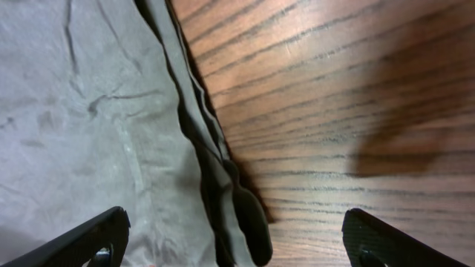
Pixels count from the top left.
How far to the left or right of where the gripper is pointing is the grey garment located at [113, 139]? Estimate: 8.2 centimeters left.
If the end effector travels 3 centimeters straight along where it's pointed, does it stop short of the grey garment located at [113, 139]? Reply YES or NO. YES
